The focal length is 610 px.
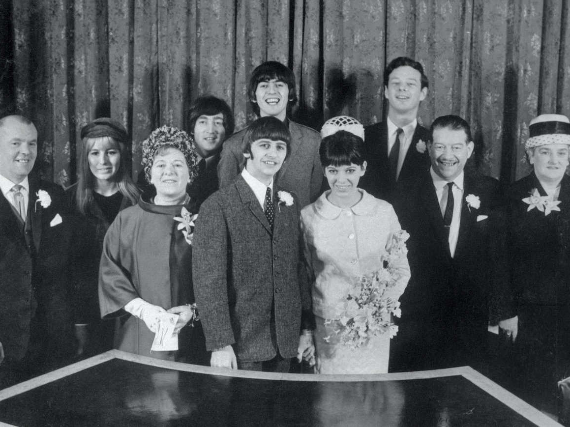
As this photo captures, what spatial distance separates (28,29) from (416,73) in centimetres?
192

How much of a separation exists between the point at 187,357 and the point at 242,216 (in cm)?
81

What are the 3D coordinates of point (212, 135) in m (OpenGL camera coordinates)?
(-0.36, 0.39, -3.03)

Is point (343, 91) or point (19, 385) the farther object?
point (343, 91)

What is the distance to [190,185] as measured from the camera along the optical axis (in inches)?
113

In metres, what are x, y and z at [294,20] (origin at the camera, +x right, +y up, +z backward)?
(0.05, 0.97, -3.06)

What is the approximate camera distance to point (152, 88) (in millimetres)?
3078

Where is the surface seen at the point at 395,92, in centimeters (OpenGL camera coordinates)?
(53, 59, -295)

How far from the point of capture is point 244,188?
2.55 metres

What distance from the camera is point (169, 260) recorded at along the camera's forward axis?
2812mm

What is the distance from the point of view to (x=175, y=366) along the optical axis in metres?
2.10

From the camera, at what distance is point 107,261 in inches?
115

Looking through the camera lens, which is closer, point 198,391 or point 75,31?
point 198,391

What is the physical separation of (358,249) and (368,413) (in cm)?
114

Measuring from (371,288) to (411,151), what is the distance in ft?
2.35

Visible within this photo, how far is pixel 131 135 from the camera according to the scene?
310cm

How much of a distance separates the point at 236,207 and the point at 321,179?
533 millimetres

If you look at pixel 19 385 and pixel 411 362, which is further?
pixel 411 362

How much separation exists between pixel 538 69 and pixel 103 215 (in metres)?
2.25

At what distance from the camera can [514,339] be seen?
2975 mm

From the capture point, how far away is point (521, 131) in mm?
2998
